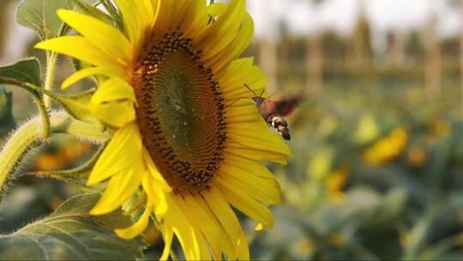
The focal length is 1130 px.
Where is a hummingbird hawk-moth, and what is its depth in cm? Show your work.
Pixel: (276, 109)
Endpoints: (244, 83), (290, 135)
Apparent size = √((290 - 244)² + (135 - 83)²) = 69 px
Actual size ≈ 5.0 cm
Distance from the camera = focal length × actual size / apparent size = 1130 × 5.0 / 69 = 81.9 cm
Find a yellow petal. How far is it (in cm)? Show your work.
Pixel: (81, 51)
Endpoints: (40, 42), (124, 68)
Apparent size = √((124 - 40)² + (68 - 42)²) = 88 px
Actual size ≈ 5.3 cm
Distance from the camera = focal length × actual size / apparent size = 1130 × 5.3 / 88 = 68.1 cm
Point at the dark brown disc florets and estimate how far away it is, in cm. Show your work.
Pixel: (180, 112)
Endpoints: (163, 34), (197, 191)
Apparent size = √((197 - 163)² + (191 - 34)²) = 161 px
Actual size ≈ 11.2 cm
Distance from the camera = focal length × actual size / apparent size = 1130 × 11.2 / 161 = 78.6 cm
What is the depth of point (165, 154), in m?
0.759
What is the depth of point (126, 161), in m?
0.671
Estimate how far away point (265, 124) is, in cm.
83.3
